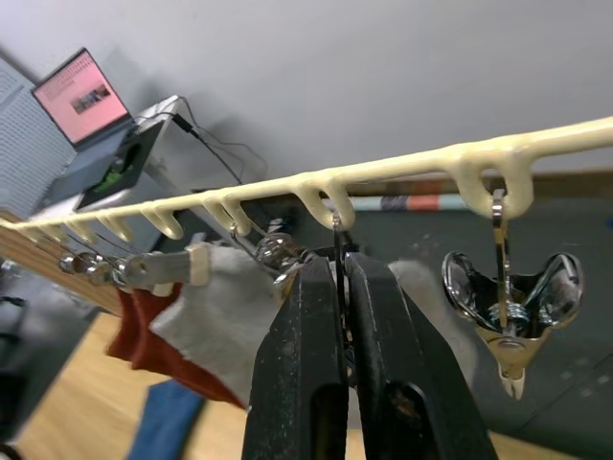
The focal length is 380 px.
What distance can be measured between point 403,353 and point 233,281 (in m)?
0.165

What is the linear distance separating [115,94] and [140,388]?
958mm

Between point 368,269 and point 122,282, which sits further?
point 122,282

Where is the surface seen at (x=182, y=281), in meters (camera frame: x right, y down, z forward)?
(-0.070, 0.029, 0.209)

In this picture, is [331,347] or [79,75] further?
[79,75]

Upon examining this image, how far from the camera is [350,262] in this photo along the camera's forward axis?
9.4 centimetres

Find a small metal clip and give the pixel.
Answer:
(338, 250)

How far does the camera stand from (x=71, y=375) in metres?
0.628

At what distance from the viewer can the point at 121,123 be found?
1.193 meters

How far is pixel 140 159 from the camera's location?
3.344ft

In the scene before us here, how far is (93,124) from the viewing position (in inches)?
48.69

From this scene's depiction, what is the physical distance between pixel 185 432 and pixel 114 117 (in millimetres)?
1076

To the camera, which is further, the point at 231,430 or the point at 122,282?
the point at 231,430

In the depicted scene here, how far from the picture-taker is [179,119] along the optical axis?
3.598 feet

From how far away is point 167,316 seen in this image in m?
0.209

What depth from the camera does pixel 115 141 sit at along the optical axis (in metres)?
1.160

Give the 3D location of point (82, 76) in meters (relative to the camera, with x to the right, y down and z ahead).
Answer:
(-0.698, -0.476, 1.149)

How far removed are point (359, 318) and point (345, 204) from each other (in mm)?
45
